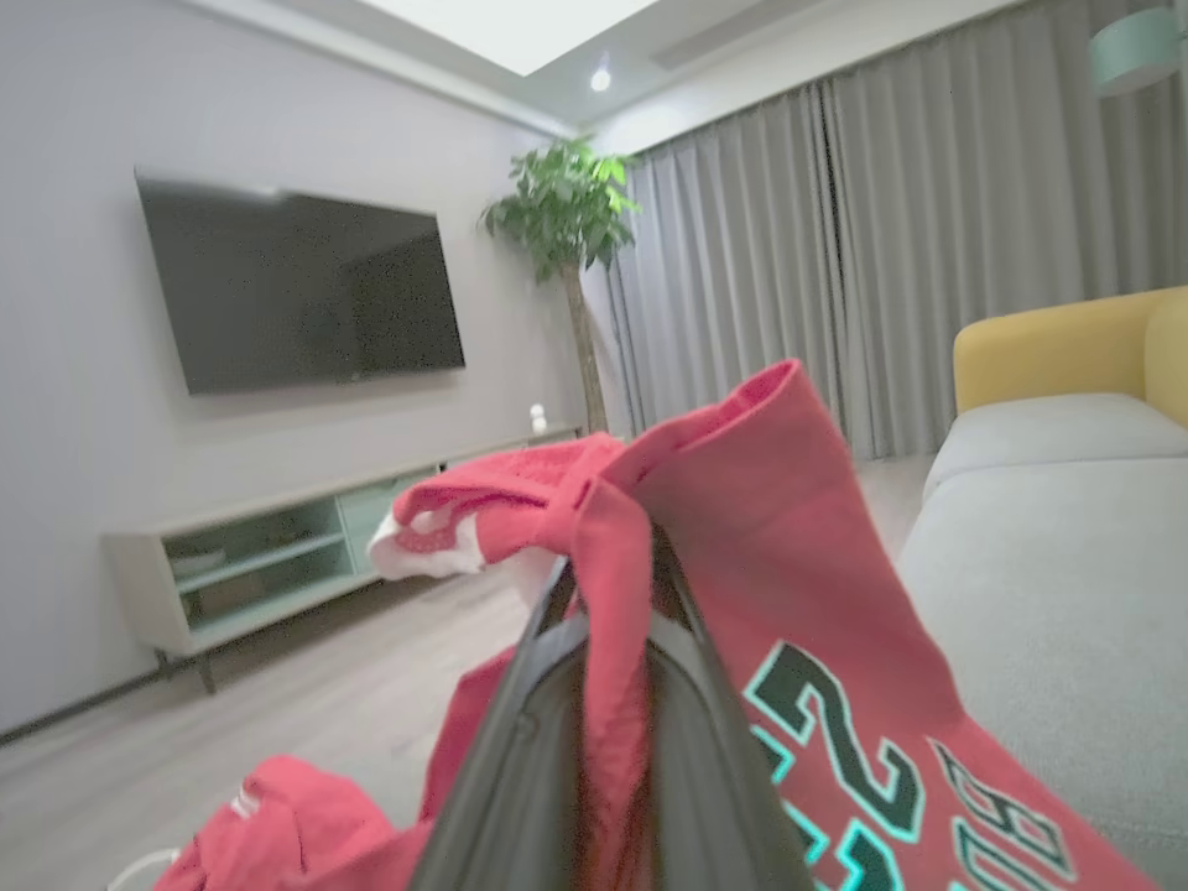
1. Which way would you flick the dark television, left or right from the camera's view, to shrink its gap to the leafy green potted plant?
Right
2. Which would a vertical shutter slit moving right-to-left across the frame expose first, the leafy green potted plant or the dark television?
The leafy green potted plant
